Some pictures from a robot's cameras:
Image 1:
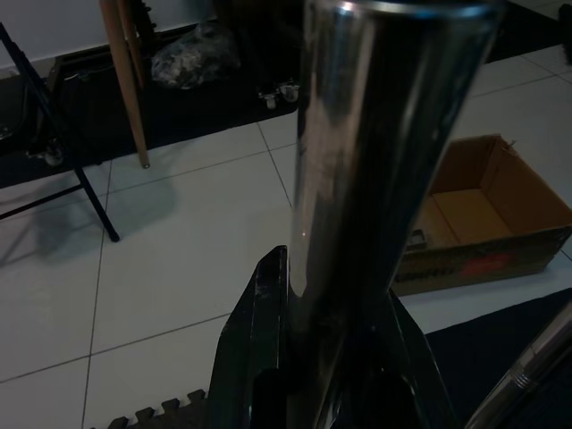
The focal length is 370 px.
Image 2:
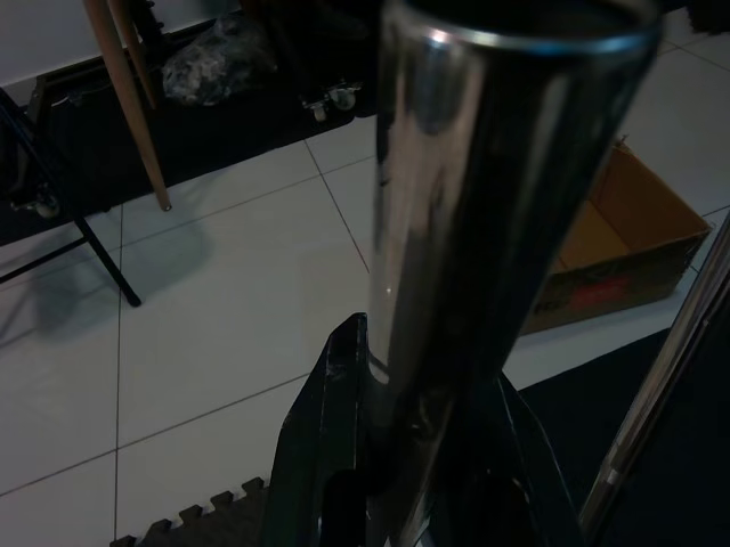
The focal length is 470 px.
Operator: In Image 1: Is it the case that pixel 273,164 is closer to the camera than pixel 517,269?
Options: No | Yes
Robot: No
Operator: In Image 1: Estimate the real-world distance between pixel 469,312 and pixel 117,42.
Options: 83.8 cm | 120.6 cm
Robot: 120.6 cm
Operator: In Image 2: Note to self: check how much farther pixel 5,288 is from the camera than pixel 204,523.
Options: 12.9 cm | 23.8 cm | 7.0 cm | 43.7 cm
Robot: 43.7 cm
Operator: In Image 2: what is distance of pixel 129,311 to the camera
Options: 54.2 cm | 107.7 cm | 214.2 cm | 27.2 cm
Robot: 107.7 cm
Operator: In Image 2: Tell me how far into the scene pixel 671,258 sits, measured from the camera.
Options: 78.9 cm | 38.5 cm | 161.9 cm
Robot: 78.9 cm
